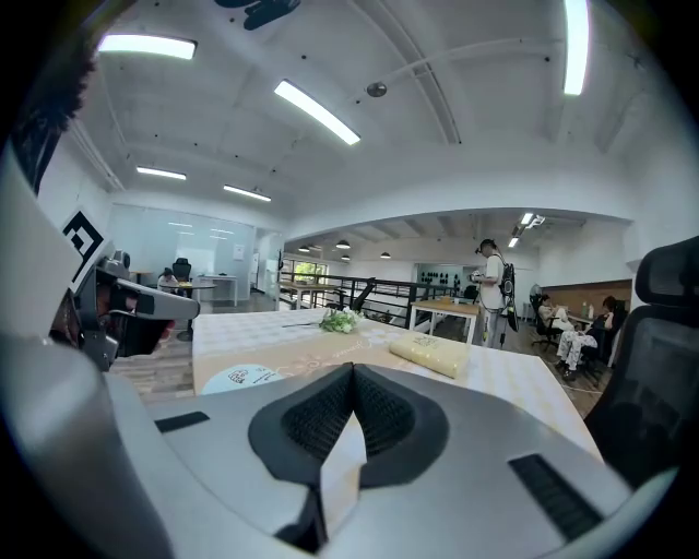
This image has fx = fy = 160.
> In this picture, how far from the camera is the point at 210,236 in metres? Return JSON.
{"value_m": 3.86}
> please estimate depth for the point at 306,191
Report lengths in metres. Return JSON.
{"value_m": 4.85}
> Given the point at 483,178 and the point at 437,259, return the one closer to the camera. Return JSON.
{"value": "point at 483,178"}
